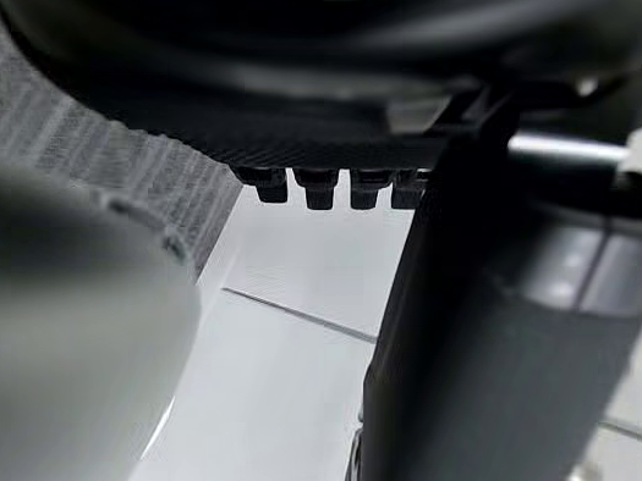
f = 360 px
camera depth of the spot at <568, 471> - 5 centimeters
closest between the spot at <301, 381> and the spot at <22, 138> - the spot at <301, 381>
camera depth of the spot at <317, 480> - 32 centimeters
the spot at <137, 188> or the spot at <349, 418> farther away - the spot at <137, 188>
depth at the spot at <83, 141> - 57 centimeters
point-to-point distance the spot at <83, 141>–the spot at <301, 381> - 47 centimeters
